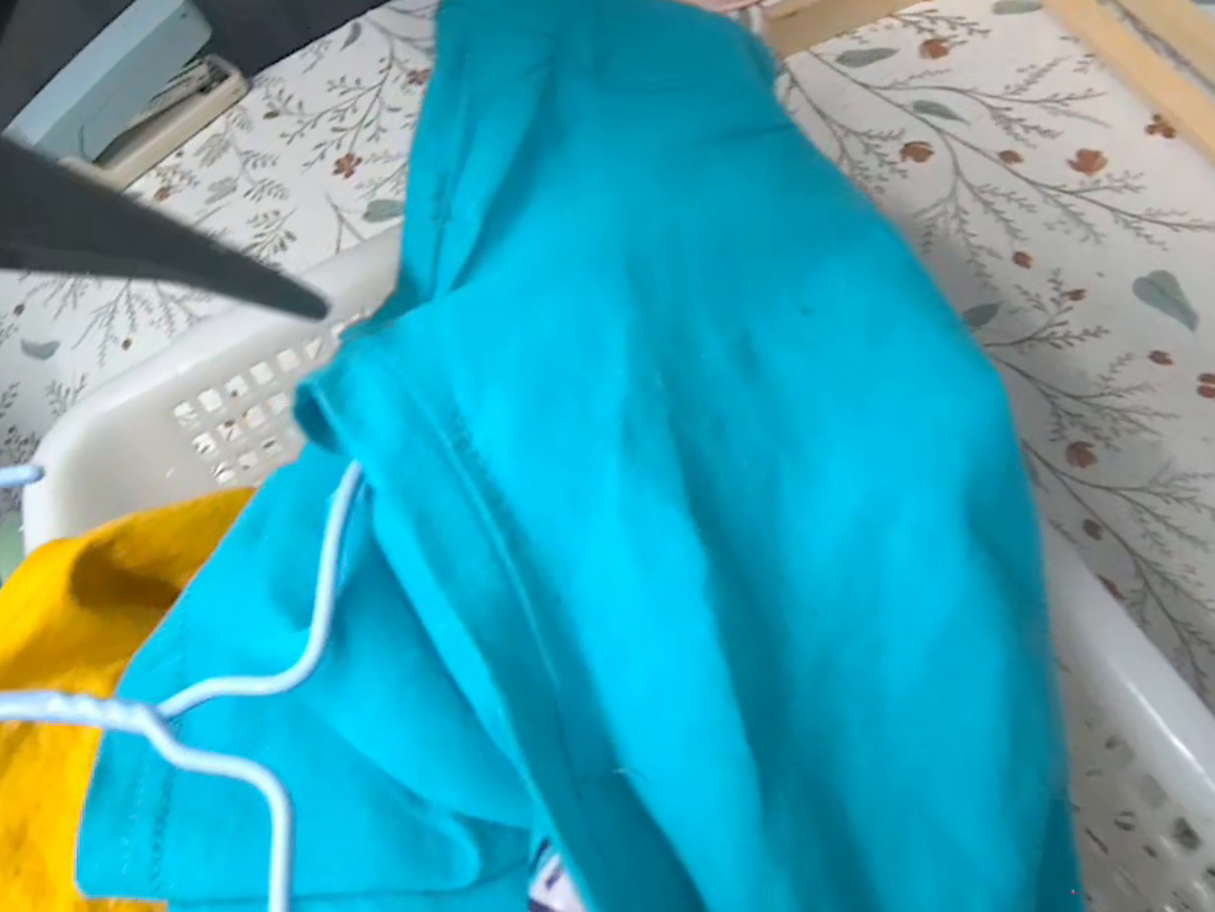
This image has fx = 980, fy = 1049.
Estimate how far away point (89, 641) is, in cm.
27.5
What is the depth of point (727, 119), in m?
0.248
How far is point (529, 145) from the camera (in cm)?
23.3
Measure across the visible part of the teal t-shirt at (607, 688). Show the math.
Physical size ≈ 19.8 cm
Opposite edges: (122, 688), (1056, 688)
Size in the image = 1056 - 122 = 934 px
